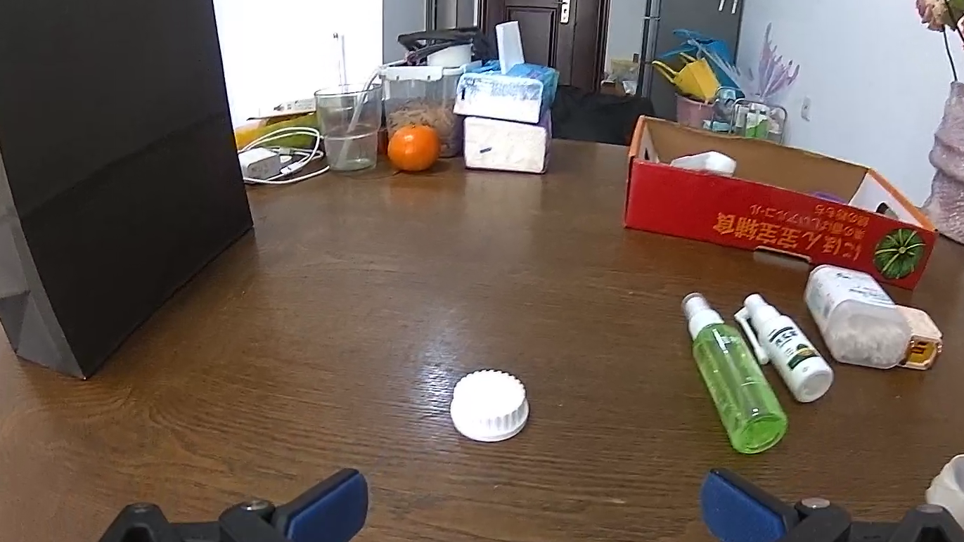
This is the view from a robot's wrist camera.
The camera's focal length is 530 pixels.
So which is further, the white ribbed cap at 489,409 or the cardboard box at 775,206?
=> the cardboard box
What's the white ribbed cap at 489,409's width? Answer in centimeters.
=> 4.0 cm
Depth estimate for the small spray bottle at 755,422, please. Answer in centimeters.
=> 25.2 cm
